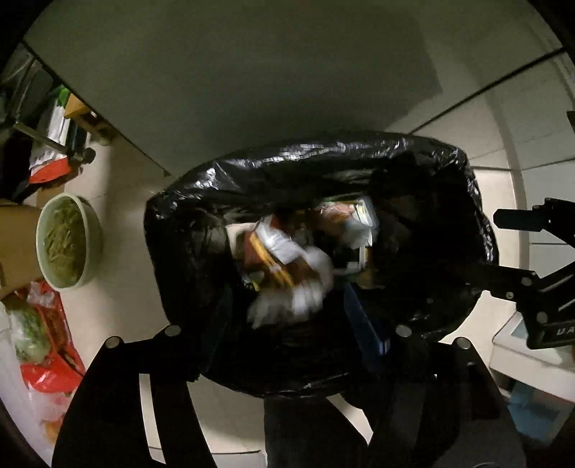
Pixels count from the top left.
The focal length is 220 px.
<question>How far is point [122, 172] from where the picture was taken in m? Leave out the unit.</question>
<answer>0.496</answer>
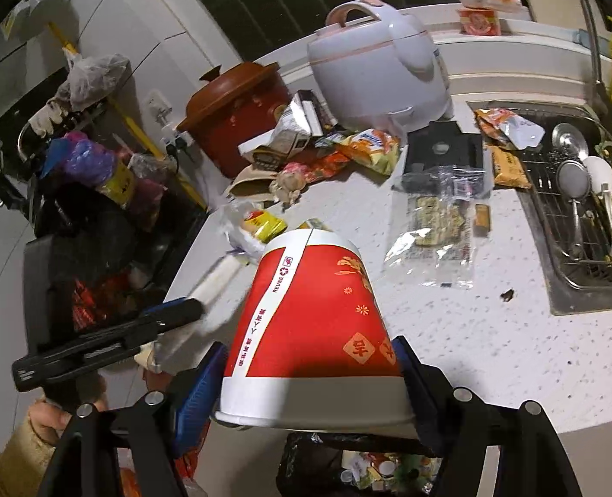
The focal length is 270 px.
<question>How far is point [426, 248] from where the picture was taken in m? Leave out the unit.</question>
<answer>0.239</answer>
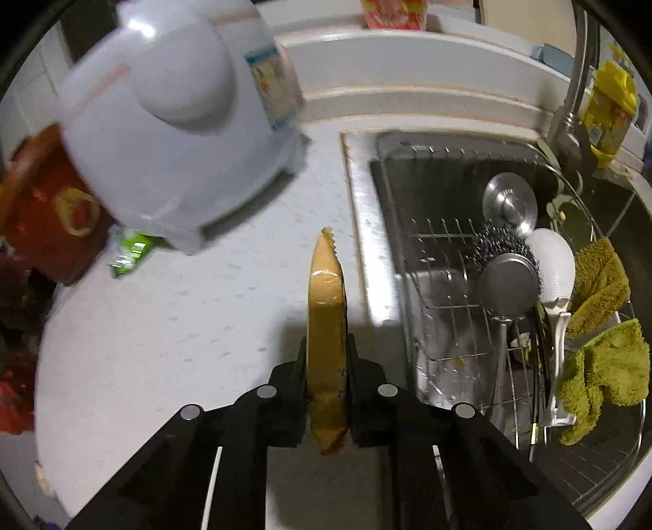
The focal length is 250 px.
<question>How far is point [239, 170] from where the picture was taken in m? Leave out the unit.</question>
<answer>0.158</answer>
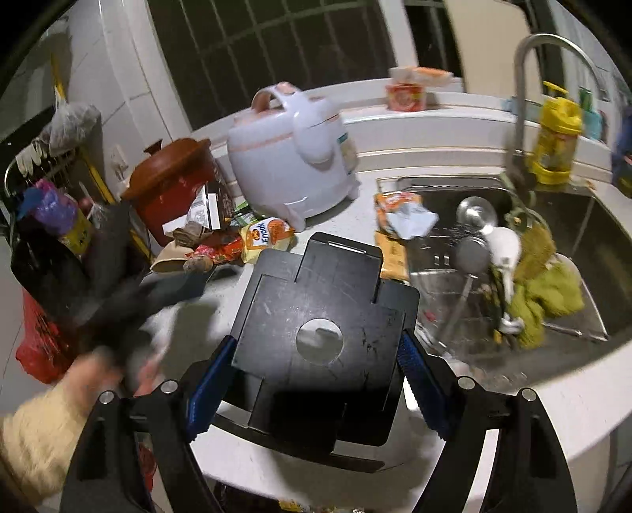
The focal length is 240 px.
<question>How far is point [508, 320] from where the picture was taken in m? Leave out the unit.</question>
<answer>0.249</answer>
